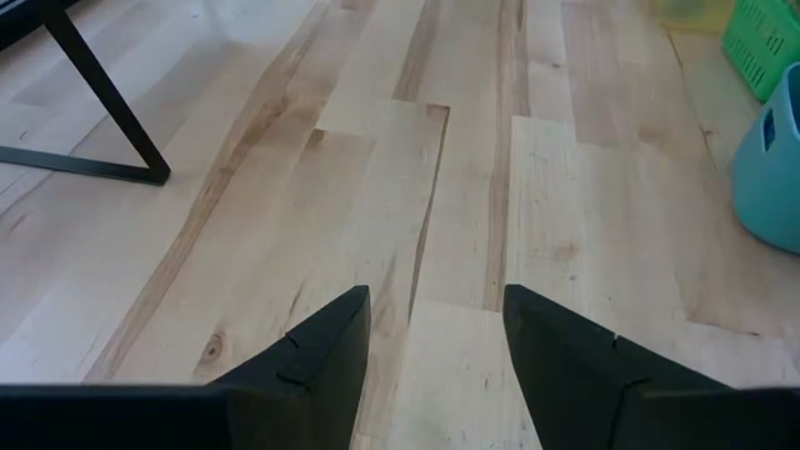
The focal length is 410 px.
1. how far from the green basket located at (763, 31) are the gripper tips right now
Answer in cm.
35.3 centimeters
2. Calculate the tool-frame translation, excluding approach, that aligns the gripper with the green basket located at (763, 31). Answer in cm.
25.2 centimeters right / 9.0 centimeters up
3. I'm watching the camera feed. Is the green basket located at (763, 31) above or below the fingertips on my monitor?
above
